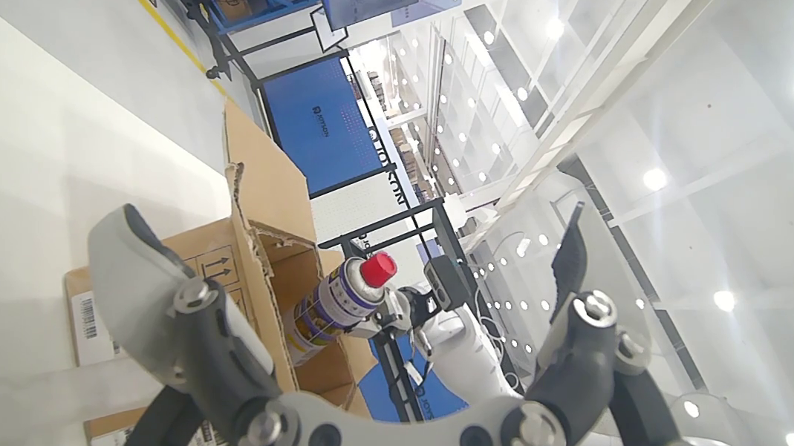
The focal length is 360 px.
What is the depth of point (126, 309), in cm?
7.8
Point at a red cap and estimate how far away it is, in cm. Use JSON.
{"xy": [379, 268], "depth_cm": 38.5}
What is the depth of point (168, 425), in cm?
7.7
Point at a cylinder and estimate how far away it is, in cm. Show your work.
Pixel: (346, 295)
Edges: (319, 283), (353, 325)
Span in the image = sqrt((353 - 319)^2 + (325 - 283)^2) = 54 px
True span: about 6.0 cm
Depth = focal length * true span / span in the image = 360 * 6.0 / 54 = 40.0 cm
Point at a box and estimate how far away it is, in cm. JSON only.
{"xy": [220, 249], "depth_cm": 30.3}
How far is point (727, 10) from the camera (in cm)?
402.1
